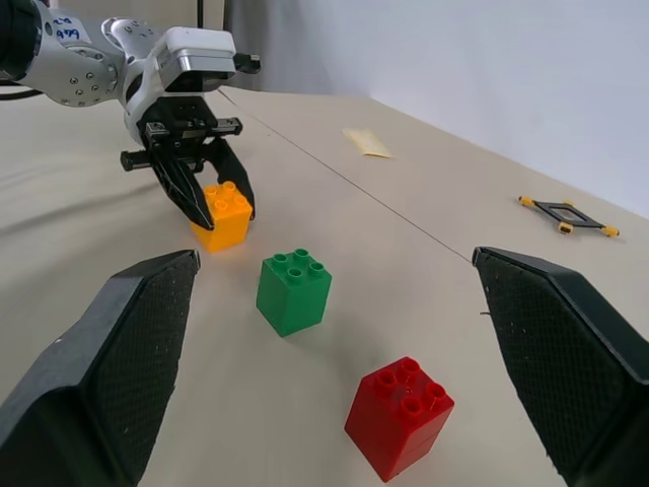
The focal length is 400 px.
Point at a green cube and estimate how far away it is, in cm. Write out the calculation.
Location: (294, 281)
Edges: (286, 334), (300, 248)
Size in pixels = √((300 − 286)² + (334 − 248)²) = 87 px
Real size ≈ 5.3 cm
Distance = focal length × real size / size in pixels = 400 × 5.3 / 87 = 24.4 cm
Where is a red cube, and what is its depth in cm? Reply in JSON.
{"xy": [400, 411], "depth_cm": 16.3}
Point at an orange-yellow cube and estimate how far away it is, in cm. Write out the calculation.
Location: (230, 210)
Edges: (205, 189), (237, 243)
Size in pixels = √((237 − 205)² + (243 − 189)²) = 63 px
Real size ≈ 4.8 cm
Distance = focal length × real size / size in pixels = 400 × 4.8 / 63 = 30.5 cm
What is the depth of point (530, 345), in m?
0.08
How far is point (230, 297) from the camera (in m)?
0.27
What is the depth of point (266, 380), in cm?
21.7
